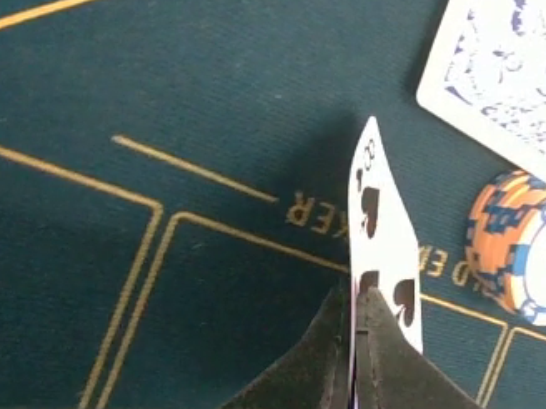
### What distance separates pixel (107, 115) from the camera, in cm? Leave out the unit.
13.7

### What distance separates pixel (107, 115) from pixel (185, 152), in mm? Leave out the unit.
18

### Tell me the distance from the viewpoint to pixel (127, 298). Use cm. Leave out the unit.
14.6

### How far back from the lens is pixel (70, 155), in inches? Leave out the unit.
5.3

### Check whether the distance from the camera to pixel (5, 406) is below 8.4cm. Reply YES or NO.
NO

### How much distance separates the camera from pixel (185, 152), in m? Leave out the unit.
0.146

